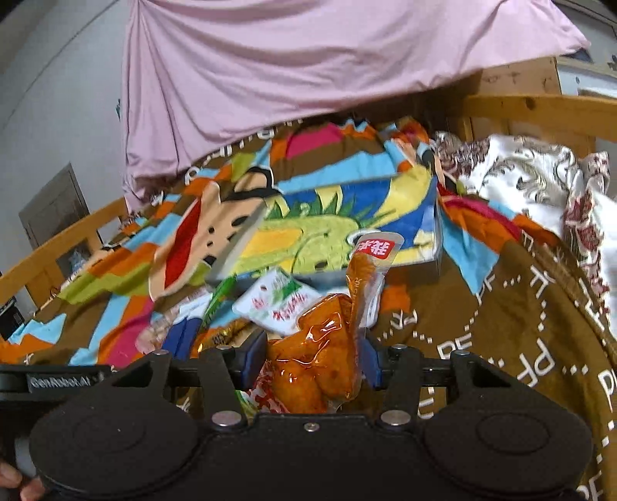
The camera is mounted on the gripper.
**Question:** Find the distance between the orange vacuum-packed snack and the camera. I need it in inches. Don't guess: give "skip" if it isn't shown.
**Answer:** 5.4 inches

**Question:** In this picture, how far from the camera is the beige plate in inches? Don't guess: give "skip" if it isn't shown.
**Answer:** skip

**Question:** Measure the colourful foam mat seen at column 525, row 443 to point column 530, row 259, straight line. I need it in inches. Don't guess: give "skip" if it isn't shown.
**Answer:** skip

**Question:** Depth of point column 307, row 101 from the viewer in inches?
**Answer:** 26.3 inches

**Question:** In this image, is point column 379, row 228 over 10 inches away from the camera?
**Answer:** yes

